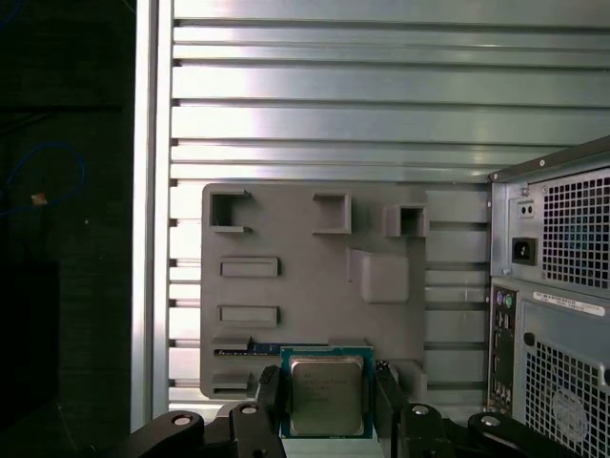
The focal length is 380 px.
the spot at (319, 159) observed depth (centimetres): 37.5
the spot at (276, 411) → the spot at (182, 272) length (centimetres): 27.5
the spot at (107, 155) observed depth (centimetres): 122.6
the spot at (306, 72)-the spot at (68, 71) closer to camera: spot at (306, 72)
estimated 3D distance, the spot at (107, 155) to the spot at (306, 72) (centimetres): 107.5
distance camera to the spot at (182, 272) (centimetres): 37.4
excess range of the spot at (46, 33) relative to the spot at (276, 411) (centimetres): 109.7
